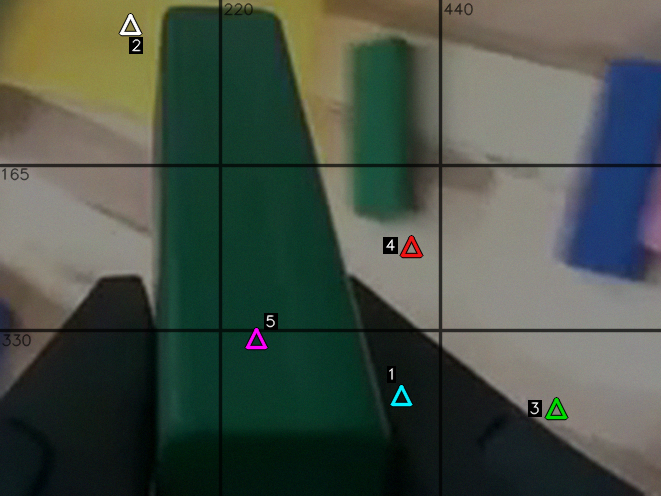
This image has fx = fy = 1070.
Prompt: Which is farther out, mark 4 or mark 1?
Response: mark 4

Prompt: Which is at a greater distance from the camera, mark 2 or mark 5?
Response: mark 2

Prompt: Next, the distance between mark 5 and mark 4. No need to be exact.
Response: 381 mm

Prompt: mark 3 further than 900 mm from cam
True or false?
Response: false

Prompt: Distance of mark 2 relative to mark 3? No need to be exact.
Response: 304 mm

